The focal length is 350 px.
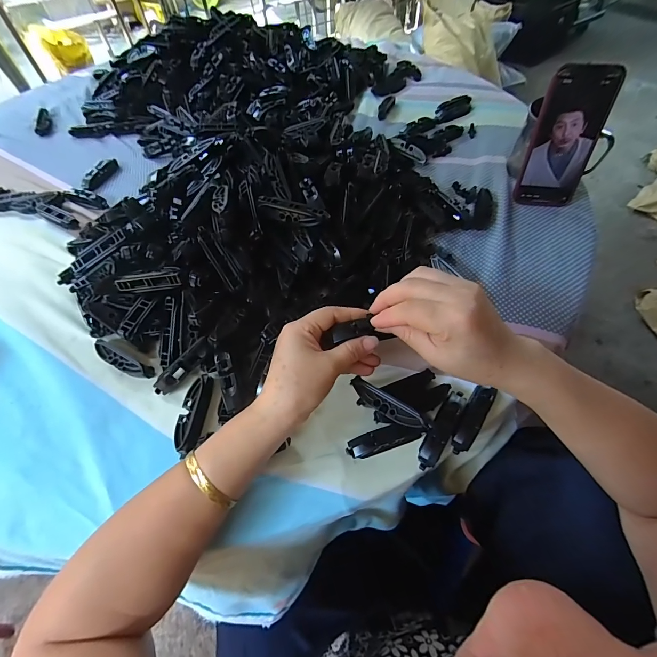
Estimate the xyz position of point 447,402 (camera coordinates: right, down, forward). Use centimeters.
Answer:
(11.4, 7.0, 33.0)

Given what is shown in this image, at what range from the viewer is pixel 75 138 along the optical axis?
0.670 meters

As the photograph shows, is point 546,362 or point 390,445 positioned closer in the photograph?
point 546,362

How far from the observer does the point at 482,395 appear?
1.079ft

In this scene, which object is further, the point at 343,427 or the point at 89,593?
the point at 343,427

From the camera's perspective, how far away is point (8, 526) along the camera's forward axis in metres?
0.304

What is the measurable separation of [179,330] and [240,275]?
0.086 metres

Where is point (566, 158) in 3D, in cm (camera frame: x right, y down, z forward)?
(32.0, -22.8, 46.5)

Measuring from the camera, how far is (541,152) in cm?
47.3

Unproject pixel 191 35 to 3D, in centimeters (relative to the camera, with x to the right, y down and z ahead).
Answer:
(-27.2, -58.1, 68.6)

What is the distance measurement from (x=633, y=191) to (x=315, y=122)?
216.7 cm

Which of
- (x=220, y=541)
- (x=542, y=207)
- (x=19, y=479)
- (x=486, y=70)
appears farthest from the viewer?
(x=486, y=70)

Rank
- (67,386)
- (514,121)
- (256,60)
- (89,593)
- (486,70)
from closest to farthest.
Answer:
(89,593) < (67,386) < (514,121) < (256,60) < (486,70)

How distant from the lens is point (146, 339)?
387 millimetres

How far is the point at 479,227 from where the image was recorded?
1.568 ft

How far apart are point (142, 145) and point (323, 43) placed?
0.483m

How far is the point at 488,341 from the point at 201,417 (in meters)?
0.268

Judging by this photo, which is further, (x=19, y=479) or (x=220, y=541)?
(x=19, y=479)

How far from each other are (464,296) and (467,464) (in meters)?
0.325

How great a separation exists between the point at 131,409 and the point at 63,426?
6.7 centimetres

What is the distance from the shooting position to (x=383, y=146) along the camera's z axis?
0.545 meters

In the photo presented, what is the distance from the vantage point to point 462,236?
1.549 ft

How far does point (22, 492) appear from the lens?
1.042 ft
